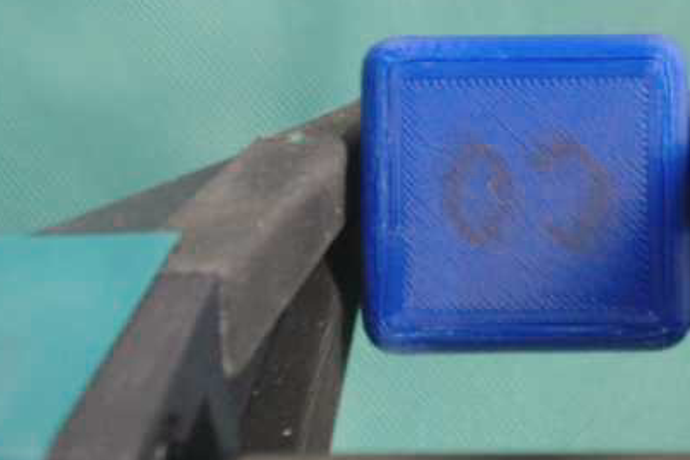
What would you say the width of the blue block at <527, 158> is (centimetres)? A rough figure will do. around 4 centimetres
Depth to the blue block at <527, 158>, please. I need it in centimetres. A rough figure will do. around 13 centimetres
